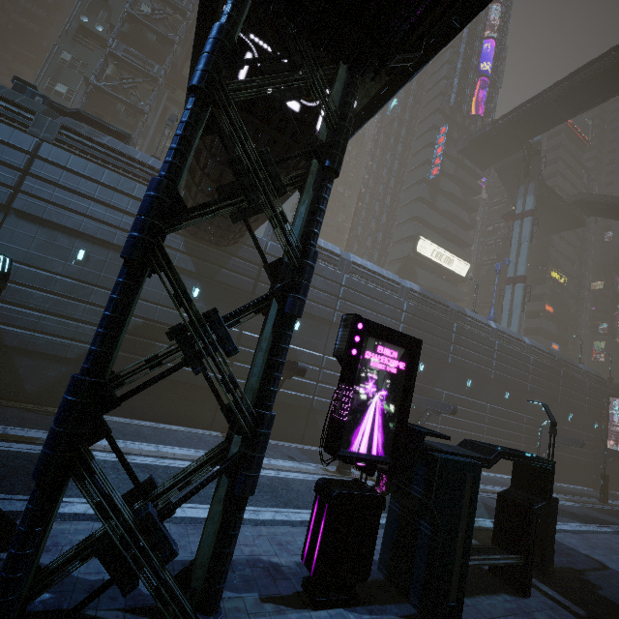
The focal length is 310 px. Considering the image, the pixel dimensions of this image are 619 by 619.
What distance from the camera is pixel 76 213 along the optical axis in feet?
50.7

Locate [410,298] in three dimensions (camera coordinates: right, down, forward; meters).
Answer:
(8.40, -0.92, 25.73)

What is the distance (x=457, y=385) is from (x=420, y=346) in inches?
879

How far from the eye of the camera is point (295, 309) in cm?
545

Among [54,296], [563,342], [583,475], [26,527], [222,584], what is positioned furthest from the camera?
[563,342]

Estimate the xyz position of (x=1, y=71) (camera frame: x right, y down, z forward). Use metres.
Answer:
(-50.57, -39.14, 50.81)

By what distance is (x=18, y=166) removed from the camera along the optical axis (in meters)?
14.4

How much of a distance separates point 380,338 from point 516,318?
36.7m

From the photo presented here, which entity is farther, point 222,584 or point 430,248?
point 430,248

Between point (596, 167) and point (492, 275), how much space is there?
49.6 m

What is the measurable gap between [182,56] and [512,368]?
45342 mm

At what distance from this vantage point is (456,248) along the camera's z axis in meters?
45.4

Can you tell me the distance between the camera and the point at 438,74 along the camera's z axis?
48.4 metres

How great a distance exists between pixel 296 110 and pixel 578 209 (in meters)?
59.6

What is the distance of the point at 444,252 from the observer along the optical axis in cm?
4309

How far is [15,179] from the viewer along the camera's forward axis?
47.1ft

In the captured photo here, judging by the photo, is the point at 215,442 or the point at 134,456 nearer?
the point at 134,456

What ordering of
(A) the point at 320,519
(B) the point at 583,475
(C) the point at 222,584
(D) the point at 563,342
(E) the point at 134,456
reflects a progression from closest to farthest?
(C) the point at 222,584 < (A) the point at 320,519 < (E) the point at 134,456 < (B) the point at 583,475 < (D) the point at 563,342

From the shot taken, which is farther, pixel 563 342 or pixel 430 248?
pixel 563 342

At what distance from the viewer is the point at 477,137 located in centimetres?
4281

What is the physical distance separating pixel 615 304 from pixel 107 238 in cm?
9955

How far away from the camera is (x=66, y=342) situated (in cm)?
1479

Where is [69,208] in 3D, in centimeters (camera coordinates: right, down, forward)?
(-1181, -497, 1521)
